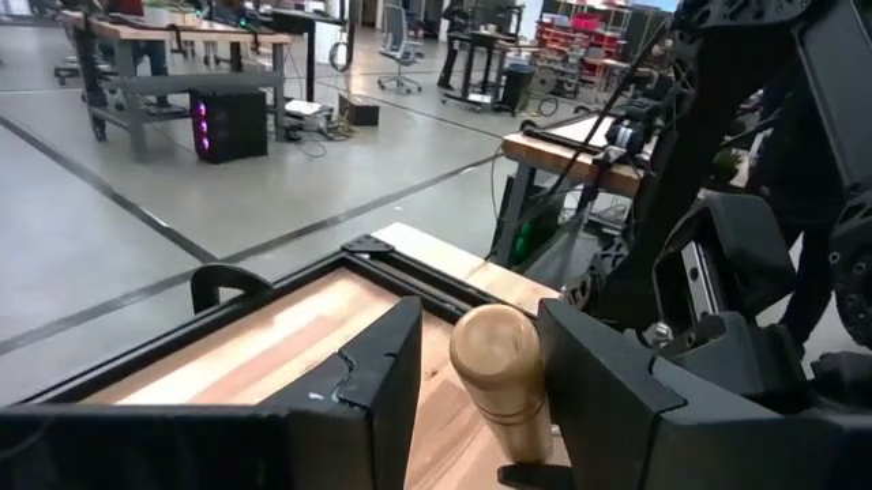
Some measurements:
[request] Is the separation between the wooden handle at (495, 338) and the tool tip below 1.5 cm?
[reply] nope
